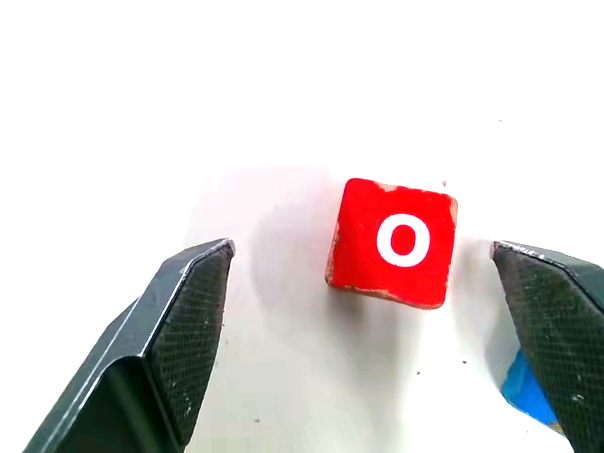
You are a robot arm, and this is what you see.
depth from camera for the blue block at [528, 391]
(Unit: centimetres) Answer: The camera sees the blue block at [528, 391] at a depth of 9.3 cm.
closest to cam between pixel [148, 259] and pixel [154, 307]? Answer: Between pixel [154, 307] and pixel [148, 259], the nearer to the camera turns out to be pixel [154, 307].
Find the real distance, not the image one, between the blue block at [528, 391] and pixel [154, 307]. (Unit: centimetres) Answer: The blue block at [528, 391] and pixel [154, 307] are 9.2 cm apart.
